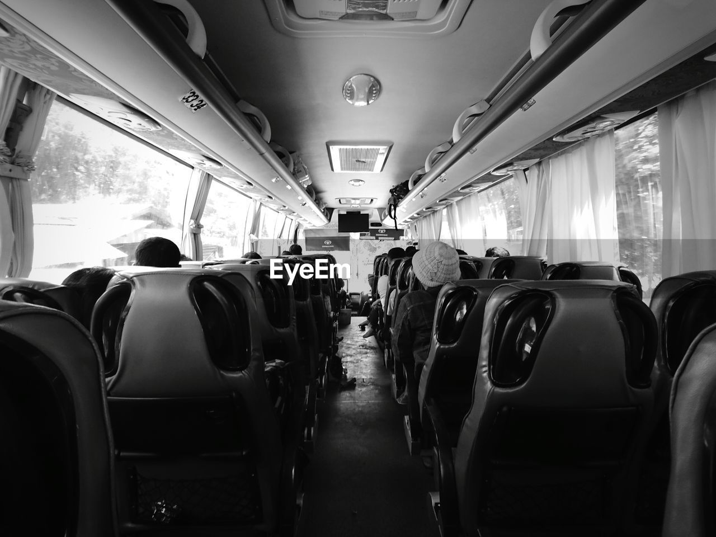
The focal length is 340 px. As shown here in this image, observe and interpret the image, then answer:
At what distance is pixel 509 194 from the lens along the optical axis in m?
6.50

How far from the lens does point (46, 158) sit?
3.00 metres

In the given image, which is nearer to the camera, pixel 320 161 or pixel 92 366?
pixel 92 366

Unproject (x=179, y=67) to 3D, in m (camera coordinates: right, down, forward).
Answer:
(-1.00, -1.13, 1.91)

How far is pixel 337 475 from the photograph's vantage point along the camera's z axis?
2451 millimetres

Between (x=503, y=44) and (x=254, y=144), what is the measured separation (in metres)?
2.39

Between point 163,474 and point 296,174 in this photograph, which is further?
point 296,174

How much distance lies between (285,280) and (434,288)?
1230 mm

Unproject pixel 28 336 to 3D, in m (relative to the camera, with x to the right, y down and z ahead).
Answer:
(-0.41, 0.08, 0.43)

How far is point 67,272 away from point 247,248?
592 cm

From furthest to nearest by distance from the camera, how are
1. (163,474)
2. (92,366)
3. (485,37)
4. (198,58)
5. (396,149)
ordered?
(396,149)
(485,37)
(198,58)
(163,474)
(92,366)

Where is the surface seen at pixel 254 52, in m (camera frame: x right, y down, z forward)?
(-0.90, -1.87, 2.94)

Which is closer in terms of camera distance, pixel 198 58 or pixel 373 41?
pixel 198 58

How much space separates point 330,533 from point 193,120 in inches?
117

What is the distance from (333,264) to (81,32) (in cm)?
519

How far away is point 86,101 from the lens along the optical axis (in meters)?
2.66

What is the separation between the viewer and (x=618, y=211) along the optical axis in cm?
373

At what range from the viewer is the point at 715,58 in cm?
204

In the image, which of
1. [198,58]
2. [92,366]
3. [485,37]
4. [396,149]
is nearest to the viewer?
[92,366]

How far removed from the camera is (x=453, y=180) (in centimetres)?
517

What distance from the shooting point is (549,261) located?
4734mm

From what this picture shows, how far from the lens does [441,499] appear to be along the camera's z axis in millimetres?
1576

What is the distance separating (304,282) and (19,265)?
208 centimetres
